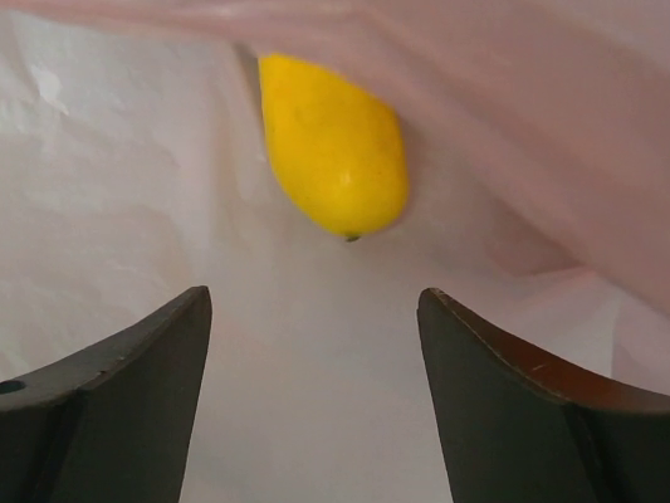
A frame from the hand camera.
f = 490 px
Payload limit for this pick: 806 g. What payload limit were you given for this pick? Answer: The payload limit for this pick is 806 g.
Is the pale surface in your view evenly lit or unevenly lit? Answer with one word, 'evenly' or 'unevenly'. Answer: Unevenly
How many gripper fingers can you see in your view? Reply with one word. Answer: Two
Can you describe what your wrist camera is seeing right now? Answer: A yellow, lemon-like object rests on a pale, creased surface, with its upper end hidden behind a fold of pinkish, sheet-like material. The two dark fingers of my gripper reach in from the bottom corners, and nothing is held between them.
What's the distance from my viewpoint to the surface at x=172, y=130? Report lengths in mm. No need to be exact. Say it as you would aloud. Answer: two hundred sixty-six millimetres
